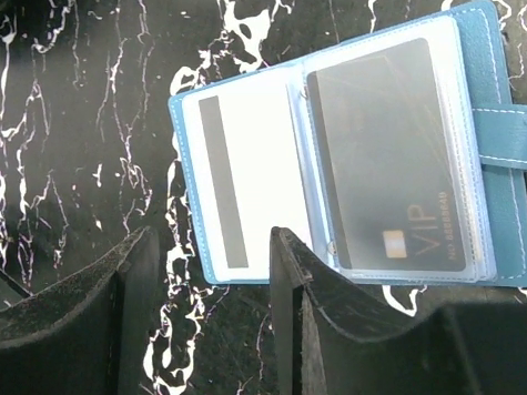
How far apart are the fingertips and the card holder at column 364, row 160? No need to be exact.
approximately 8 centimetres
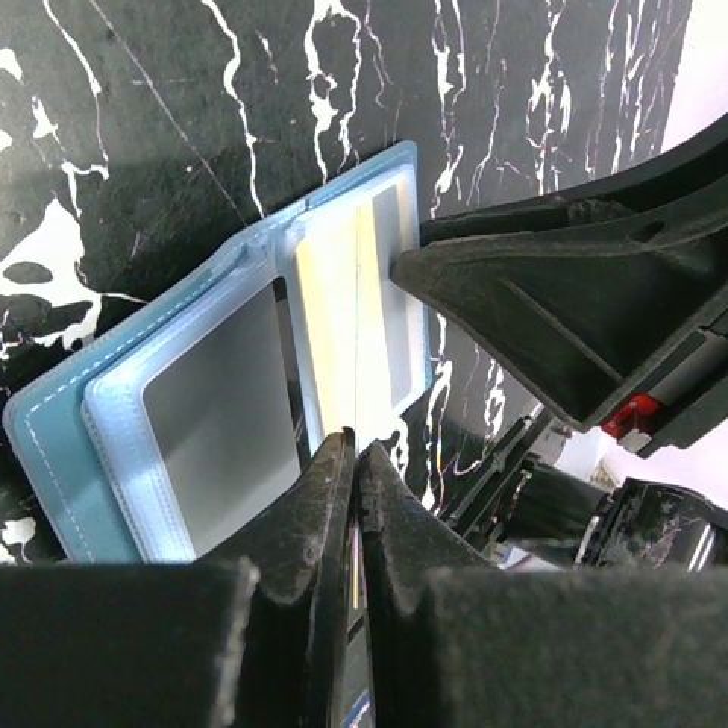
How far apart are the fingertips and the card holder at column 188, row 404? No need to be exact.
approximately 4 centimetres
